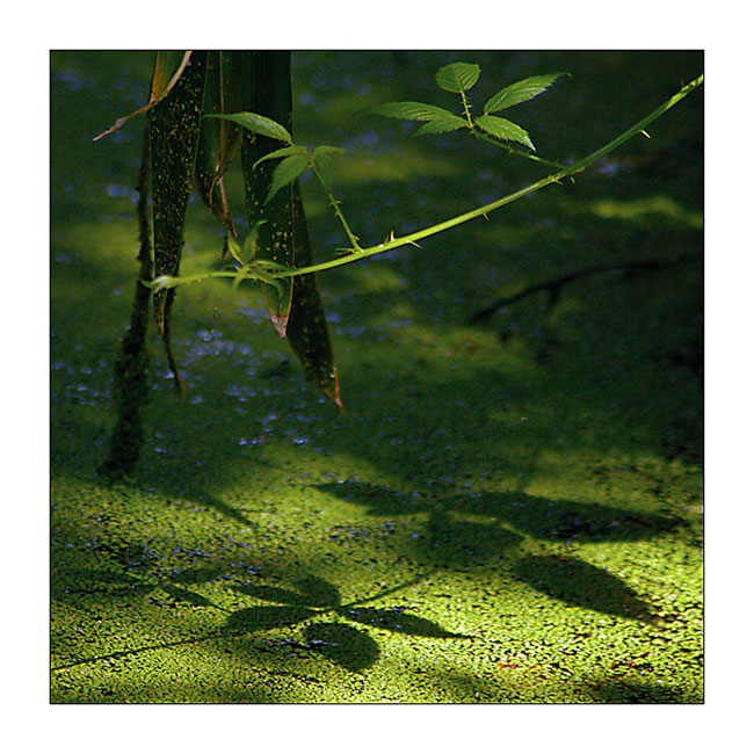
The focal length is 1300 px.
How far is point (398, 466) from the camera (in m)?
1.199
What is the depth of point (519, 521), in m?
1.107
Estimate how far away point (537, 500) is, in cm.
113.7
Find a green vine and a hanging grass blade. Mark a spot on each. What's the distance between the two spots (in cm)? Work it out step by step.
Green vine: at (433, 123), depth ≈ 75.8 cm
Hanging grass blade: at (174, 180), depth ≈ 90.7 cm
Offset in the image plane ≈ 17.5 cm
Depth offset = 90.7 - 75.8 = 14.9 cm
Straight-line distance = sqrt(offset in the image plane^2 + depth offset^2) = sqrt(17.5^2 + 14.9^2) = 23.0 cm
